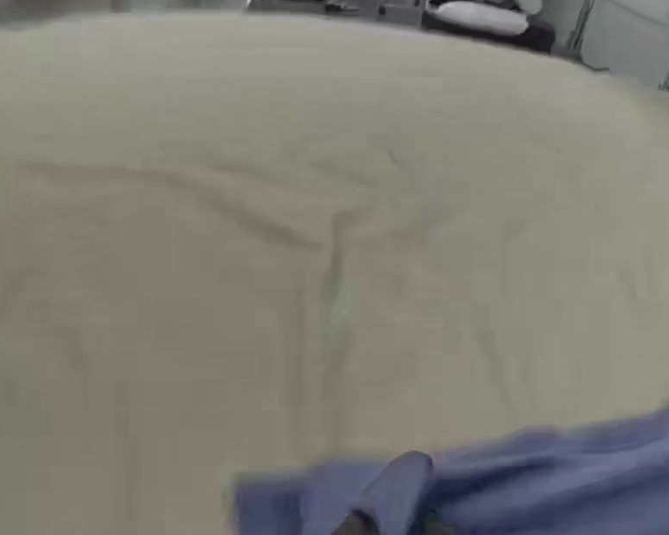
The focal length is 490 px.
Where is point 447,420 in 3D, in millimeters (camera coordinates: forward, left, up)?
(229, -55, -75)

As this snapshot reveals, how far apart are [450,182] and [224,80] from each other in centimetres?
31.5

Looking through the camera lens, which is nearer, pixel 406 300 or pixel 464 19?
pixel 406 300

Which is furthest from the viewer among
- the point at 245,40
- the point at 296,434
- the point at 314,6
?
the point at 314,6

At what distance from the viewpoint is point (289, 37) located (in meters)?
0.775

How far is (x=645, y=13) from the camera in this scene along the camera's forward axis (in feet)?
7.834

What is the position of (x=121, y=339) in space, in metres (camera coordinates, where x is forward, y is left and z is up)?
(0.246, 0.113, -0.037)

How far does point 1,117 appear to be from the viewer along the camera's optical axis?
0.454m

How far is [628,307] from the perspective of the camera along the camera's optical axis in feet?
1.051

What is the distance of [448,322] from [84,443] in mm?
207

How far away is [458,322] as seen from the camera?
286mm

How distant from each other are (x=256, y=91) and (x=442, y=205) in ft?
0.922

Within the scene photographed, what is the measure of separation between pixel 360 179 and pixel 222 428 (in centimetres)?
25.5

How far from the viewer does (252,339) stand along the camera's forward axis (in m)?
0.258

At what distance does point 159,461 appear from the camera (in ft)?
0.641

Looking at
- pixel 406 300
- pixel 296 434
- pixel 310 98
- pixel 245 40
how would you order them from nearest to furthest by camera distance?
pixel 296 434 < pixel 406 300 < pixel 310 98 < pixel 245 40

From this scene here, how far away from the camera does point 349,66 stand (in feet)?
2.196

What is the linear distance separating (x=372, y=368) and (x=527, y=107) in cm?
56.3

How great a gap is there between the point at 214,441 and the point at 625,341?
265 mm

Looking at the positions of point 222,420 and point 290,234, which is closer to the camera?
point 222,420

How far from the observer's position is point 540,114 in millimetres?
640

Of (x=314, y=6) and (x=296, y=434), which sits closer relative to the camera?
(x=296, y=434)

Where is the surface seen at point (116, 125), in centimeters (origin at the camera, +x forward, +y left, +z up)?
(44.8, 21.5, 14.1)
